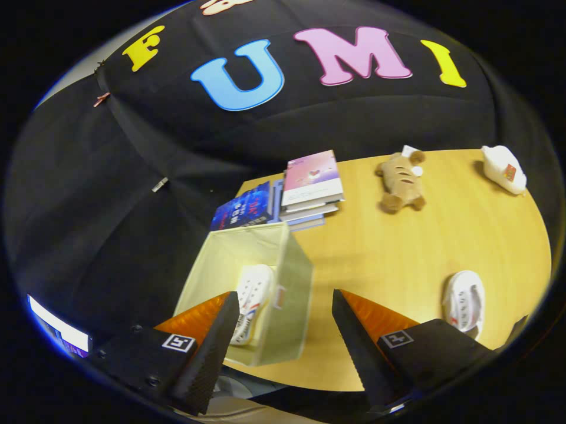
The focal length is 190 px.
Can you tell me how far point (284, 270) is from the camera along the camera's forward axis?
27.2 cm

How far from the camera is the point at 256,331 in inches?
13.77

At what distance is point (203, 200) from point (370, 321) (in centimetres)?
106.4

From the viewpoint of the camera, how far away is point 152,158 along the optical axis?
81.0 centimetres

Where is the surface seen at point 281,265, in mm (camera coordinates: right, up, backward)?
(-2, -88, -265)

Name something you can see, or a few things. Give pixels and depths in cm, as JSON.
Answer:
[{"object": "storage box", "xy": [280, 294], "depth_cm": 24.7}, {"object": "plush bear", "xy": [400, 182], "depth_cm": 41.8}]

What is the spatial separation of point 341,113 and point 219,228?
631mm

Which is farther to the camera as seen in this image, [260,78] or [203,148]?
[203,148]

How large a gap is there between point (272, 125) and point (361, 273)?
65.2 cm

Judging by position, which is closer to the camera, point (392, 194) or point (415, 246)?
point (415, 246)

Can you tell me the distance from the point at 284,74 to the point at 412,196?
59.2 cm

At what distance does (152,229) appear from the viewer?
792mm

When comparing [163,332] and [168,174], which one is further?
[168,174]

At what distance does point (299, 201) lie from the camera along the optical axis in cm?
46.6

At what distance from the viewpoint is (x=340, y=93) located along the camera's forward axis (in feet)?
1.72

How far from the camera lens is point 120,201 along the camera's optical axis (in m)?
0.67

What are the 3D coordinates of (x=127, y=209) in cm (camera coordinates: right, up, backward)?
(-73.0, 2.1, -69.3)

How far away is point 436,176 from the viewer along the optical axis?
1.471ft
